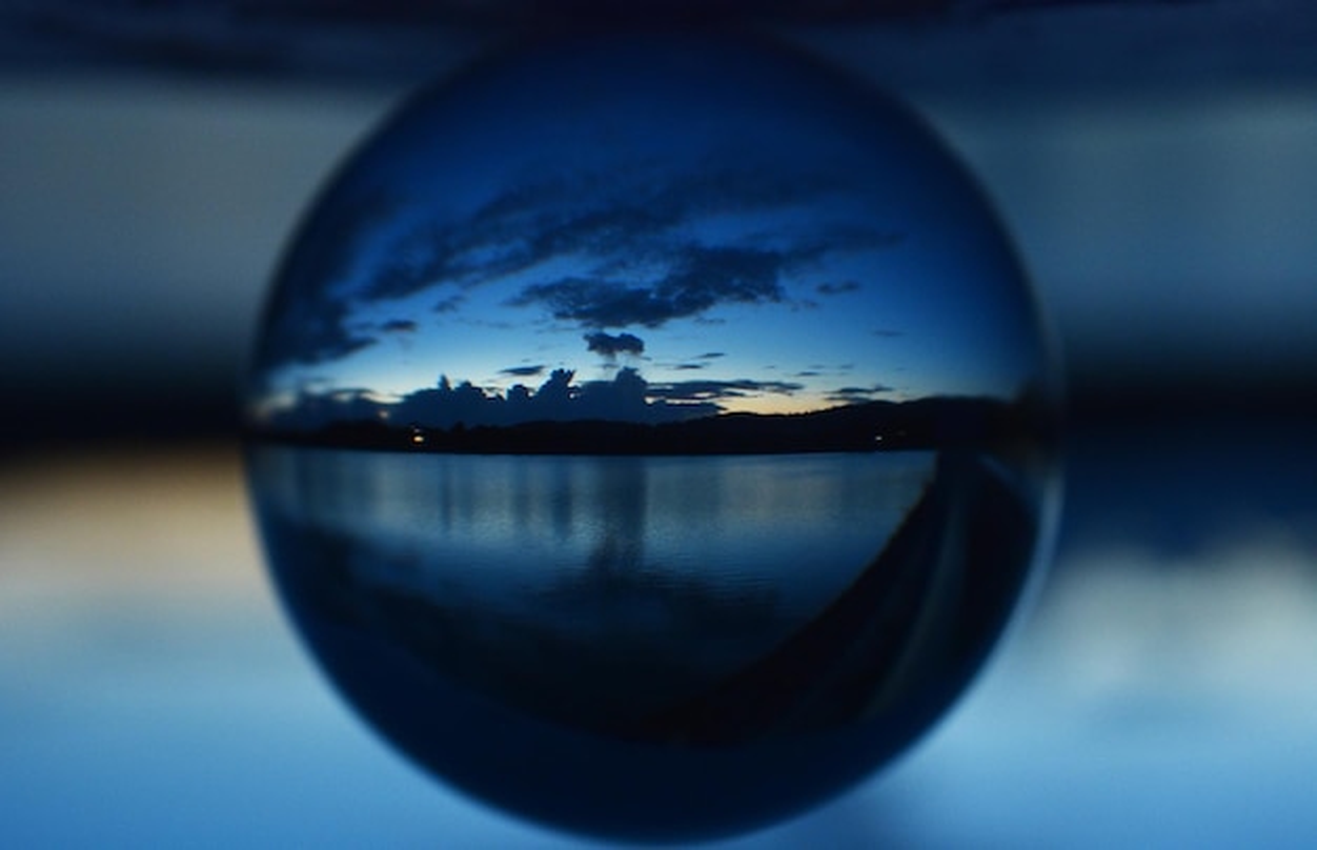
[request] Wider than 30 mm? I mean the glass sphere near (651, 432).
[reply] yes
